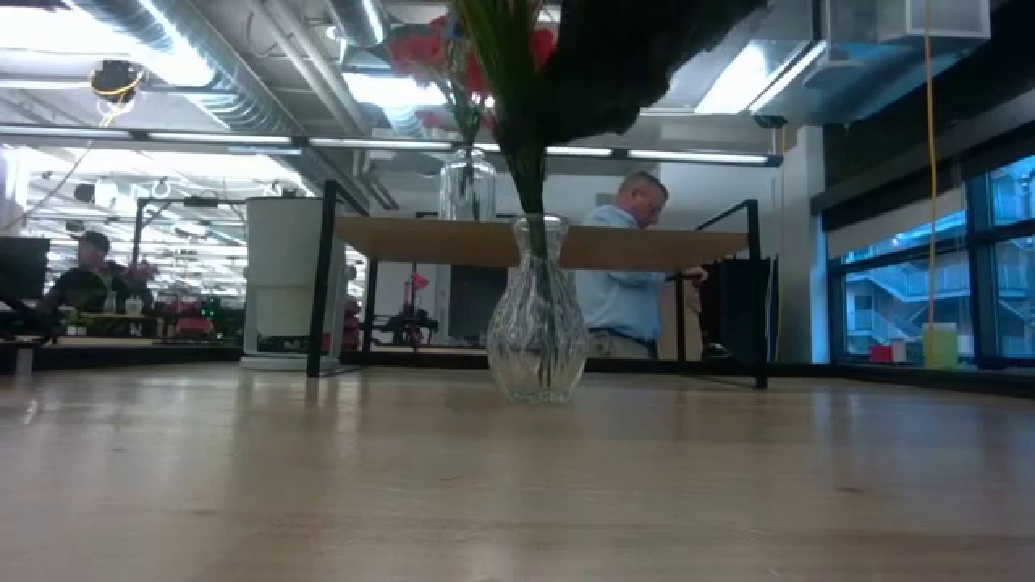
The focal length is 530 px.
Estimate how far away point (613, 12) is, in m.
0.253
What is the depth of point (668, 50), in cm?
23.9
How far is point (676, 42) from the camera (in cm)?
23.5
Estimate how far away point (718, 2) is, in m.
0.278
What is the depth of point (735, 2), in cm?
27.6
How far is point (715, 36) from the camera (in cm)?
29.6
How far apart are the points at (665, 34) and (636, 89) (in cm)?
14.6
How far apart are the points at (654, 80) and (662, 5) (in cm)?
10.0
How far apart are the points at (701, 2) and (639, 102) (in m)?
0.087
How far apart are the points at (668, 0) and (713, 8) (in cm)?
8.6
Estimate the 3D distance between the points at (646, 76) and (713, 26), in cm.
4.5
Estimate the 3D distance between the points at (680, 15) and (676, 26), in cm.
0.4
